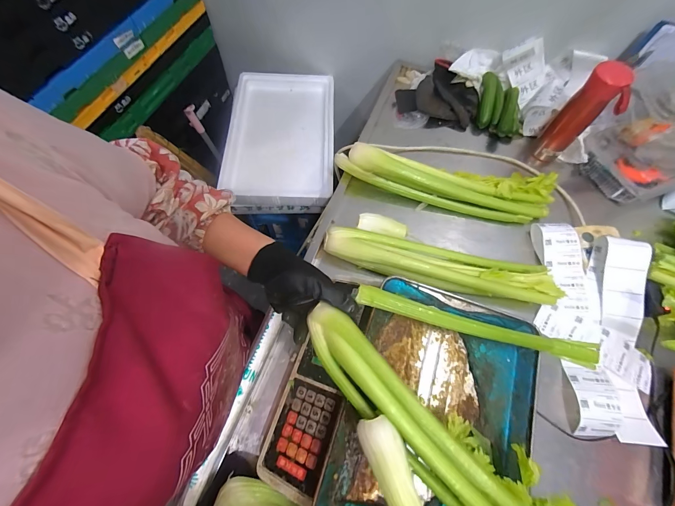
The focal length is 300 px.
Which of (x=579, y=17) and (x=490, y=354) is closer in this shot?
(x=490, y=354)

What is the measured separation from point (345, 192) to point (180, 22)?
0.667m

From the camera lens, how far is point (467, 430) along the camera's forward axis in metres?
0.358

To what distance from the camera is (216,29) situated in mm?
1086

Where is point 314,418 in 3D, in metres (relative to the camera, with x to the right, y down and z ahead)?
(-0.034, 0.237, 0.423)

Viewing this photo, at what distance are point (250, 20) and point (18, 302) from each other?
1.215m

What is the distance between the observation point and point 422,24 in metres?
0.982

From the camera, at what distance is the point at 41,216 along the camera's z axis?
0.170 meters

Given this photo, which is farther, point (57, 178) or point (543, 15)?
point (543, 15)

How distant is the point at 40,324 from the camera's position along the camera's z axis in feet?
0.551

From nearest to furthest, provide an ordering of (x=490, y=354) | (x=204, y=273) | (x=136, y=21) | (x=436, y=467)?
(x=204, y=273) → (x=436, y=467) → (x=490, y=354) → (x=136, y=21)

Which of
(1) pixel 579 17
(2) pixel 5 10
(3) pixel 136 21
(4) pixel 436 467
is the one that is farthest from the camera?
(1) pixel 579 17

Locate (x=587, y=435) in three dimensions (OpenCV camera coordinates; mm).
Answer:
(392, 285, 463)

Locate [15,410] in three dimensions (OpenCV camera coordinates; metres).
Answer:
(-0.164, 0.080, 0.151)

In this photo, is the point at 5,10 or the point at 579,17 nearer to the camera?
the point at 5,10

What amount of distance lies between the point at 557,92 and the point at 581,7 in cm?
43.7

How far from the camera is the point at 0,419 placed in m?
0.147

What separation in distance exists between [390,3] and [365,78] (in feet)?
1.212

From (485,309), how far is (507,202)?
0.924 ft

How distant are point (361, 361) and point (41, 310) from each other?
0.936 ft

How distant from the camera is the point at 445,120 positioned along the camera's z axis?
0.722 m

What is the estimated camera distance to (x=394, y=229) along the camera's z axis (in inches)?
23.64

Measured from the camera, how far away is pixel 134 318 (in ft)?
0.680
